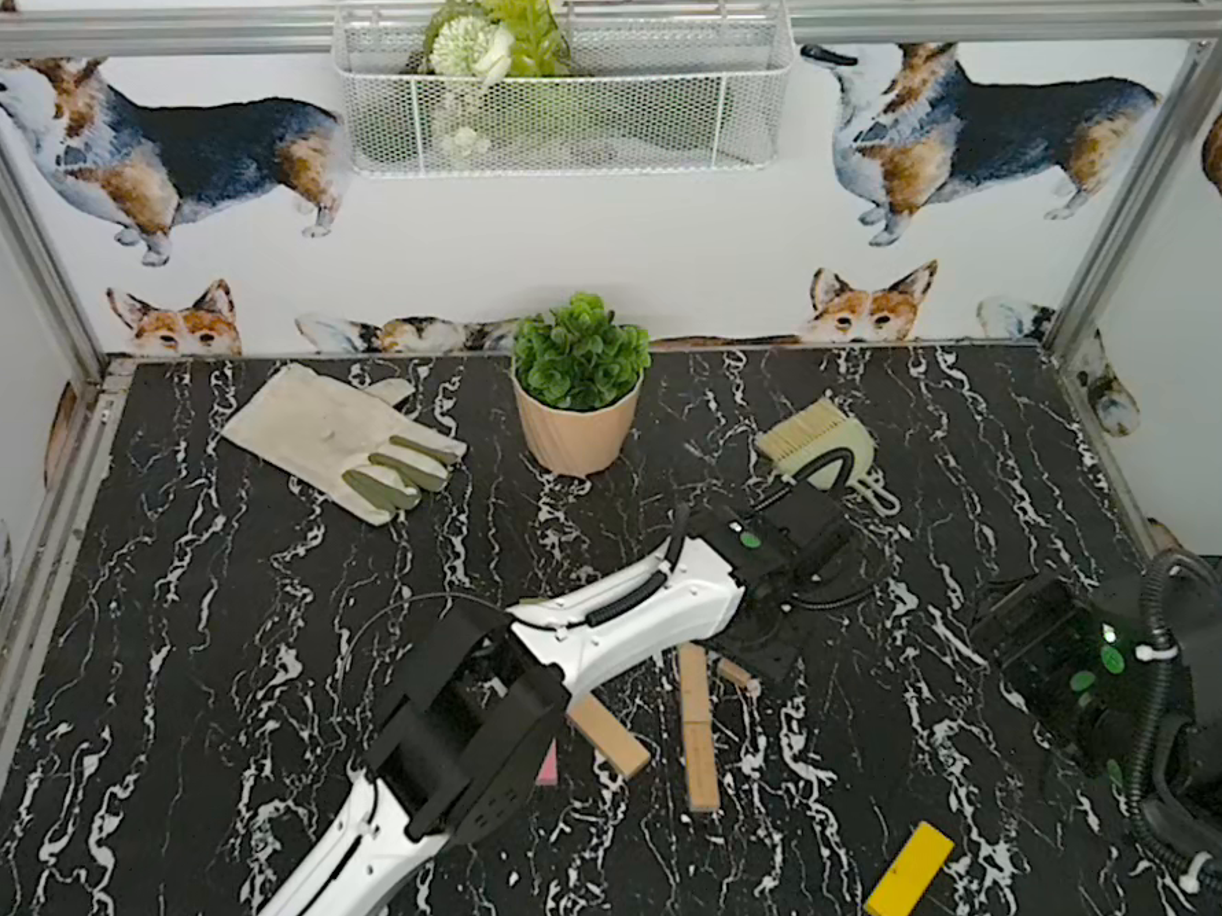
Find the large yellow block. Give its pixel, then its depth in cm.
(928, 848), 86.0 cm
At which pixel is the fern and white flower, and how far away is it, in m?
(505, 25), 0.834 m
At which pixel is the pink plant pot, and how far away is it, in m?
(581, 445), 1.063 m
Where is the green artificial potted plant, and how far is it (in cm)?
(581, 355), 102.8 cm
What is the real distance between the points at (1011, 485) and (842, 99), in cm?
44.9
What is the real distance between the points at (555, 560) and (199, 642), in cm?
36.0
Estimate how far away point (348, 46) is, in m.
0.935
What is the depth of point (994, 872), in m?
0.853
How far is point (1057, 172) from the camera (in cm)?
110.5
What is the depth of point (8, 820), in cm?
88.8
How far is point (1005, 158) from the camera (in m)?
1.089
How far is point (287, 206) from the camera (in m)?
1.113
